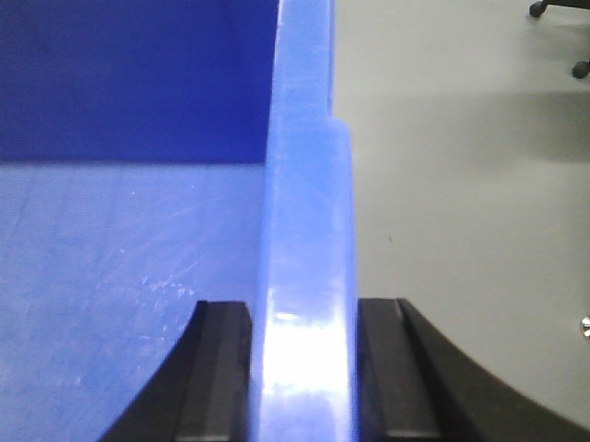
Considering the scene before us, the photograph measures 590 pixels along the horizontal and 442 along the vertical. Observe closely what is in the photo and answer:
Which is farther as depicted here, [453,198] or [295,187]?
[453,198]

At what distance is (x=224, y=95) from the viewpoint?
253mm

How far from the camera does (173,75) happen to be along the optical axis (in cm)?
22.9

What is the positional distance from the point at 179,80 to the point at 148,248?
111mm

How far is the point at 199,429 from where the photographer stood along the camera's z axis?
7.2 cm

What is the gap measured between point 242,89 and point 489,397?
0.220m

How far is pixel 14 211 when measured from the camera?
0.312 meters

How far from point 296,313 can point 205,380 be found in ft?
0.098

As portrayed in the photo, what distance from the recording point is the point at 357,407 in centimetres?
9.4

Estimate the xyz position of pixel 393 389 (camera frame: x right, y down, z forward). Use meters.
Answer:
(0.018, 0.033, 0.082)

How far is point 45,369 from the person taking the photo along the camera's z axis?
0.846ft

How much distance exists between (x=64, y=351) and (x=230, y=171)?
14.9 cm

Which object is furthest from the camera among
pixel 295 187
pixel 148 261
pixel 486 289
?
pixel 486 289

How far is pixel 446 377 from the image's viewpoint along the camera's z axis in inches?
3.06

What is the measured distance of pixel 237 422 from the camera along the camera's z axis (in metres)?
0.079

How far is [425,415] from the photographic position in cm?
7.7

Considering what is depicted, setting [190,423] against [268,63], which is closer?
[190,423]

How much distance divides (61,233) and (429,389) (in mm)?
281

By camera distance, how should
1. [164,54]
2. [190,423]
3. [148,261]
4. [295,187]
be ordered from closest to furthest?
[190,423] < [295,187] < [164,54] < [148,261]

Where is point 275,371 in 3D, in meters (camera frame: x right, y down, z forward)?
(-0.004, 0.036, 0.098)

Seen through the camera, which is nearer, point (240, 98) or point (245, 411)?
point (245, 411)

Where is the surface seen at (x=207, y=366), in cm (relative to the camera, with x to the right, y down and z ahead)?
(-1.6, 3.1, 8.6)

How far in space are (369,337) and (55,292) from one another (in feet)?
0.795
